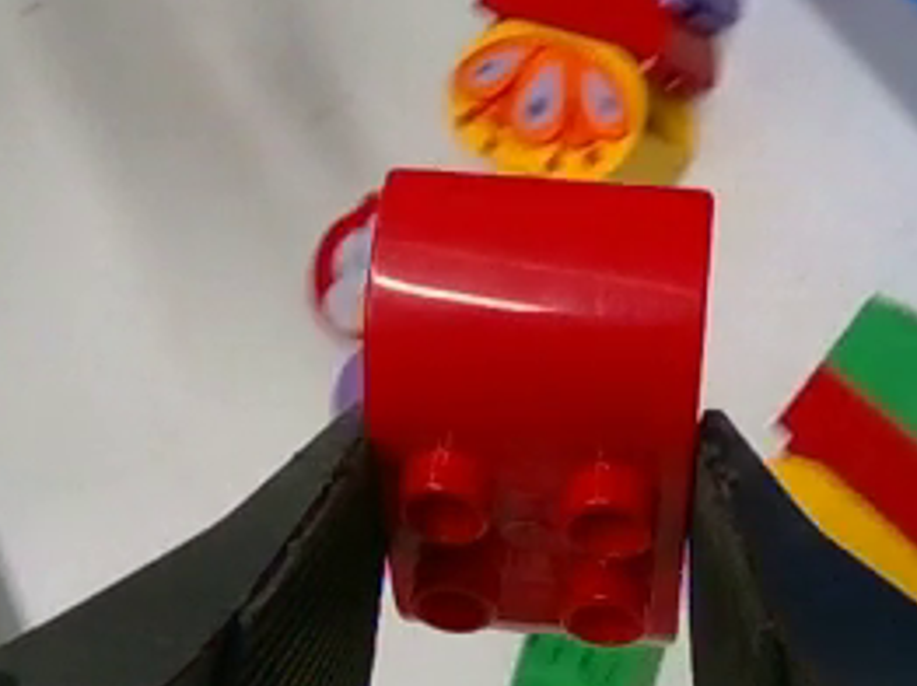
Does the red lego fit in 2 centimeters of space side to side?
nope
Tell me the distance from the viewpoint to the red lego. Report lengths in centimetres. Just the number.
12.9
